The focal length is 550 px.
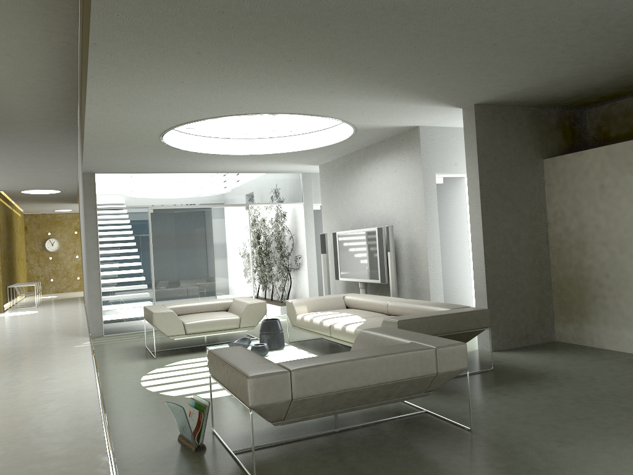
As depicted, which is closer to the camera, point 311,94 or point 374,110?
point 311,94

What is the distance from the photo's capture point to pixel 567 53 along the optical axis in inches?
176

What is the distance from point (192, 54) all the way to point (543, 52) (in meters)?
2.77

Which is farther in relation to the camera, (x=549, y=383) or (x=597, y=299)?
(x=597, y=299)

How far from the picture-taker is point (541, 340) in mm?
6228

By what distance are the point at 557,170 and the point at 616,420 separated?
3326mm

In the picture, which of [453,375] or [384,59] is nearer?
[453,375]

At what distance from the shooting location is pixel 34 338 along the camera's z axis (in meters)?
9.31

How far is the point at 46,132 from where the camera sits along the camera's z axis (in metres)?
8.57

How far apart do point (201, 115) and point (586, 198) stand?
4.17 meters

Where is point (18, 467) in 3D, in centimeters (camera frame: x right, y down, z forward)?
(-185, 143, 340)

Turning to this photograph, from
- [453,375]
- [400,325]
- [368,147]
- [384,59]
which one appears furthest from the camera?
[368,147]

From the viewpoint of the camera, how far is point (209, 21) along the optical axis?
343 cm

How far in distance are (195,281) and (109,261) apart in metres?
1.46

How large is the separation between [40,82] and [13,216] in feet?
46.5

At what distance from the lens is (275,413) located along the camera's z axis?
309cm

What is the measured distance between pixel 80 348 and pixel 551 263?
6445 mm

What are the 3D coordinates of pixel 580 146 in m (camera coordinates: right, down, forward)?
(3.18, -1.09, 6.60)

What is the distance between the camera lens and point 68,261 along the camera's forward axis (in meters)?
22.6

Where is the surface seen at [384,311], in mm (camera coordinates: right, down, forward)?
(787, 859, 6374)

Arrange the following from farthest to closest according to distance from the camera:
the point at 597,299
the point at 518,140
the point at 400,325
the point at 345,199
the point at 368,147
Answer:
the point at 345,199, the point at 368,147, the point at 518,140, the point at 597,299, the point at 400,325

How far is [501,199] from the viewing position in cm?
608

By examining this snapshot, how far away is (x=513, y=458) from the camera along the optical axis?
3.07 metres
